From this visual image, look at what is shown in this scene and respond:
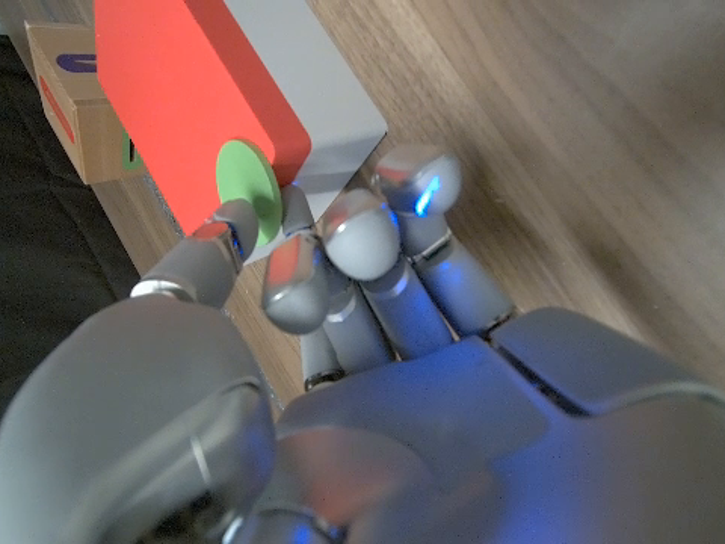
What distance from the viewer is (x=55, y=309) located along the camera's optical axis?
531 mm

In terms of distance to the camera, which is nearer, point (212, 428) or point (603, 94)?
point (212, 428)

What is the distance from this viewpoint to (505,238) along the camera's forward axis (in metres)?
0.172

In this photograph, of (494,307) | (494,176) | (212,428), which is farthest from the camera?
(494,176)

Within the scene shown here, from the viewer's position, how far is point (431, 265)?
0.102 metres

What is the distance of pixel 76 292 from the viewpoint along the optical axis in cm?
55.7

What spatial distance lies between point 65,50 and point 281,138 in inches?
11.05

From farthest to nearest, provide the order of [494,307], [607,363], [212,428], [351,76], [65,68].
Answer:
[65,68] > [351,76] > [494,307] > [607,363] > [212,428]

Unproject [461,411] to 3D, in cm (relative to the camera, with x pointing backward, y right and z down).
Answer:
(-6.6, 1.9, 2.5)

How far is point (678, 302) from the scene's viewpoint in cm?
14.1

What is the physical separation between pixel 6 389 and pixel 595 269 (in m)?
0.732

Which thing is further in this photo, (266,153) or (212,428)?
(266,153)

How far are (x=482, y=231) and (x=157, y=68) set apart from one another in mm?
185

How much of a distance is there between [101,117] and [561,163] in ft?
1.115

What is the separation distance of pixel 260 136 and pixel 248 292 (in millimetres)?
242

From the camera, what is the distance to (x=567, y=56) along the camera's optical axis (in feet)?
0.449

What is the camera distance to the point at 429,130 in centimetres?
17.7

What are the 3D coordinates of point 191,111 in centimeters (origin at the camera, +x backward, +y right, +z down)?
(-16.2, -8.6, -7.4)

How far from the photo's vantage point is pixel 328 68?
0.179m

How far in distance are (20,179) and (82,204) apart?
4.11 inches

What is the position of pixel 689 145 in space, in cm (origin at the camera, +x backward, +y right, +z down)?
(-12.6, 10.9, -3.9)

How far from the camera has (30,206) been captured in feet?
1.851

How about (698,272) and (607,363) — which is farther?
(698,272)
